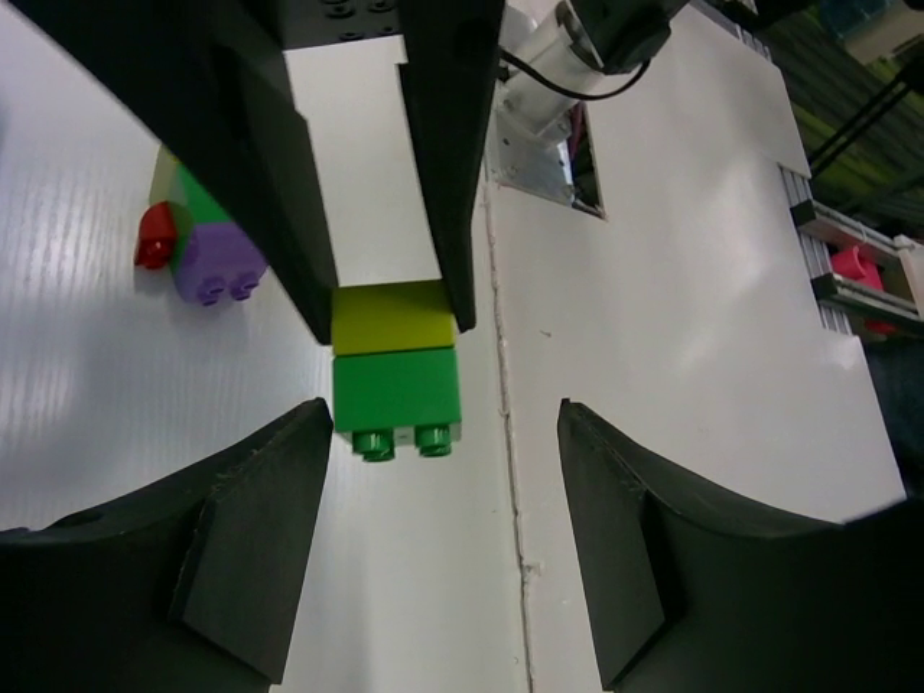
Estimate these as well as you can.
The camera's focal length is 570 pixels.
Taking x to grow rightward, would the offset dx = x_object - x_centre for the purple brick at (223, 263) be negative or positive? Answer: negative
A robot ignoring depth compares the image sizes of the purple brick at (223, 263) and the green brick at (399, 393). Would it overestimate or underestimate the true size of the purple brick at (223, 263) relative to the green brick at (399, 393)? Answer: underestimate
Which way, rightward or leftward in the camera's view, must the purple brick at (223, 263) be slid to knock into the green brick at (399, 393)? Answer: rightward
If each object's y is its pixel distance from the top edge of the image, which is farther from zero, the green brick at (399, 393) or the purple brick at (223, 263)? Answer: the green brick
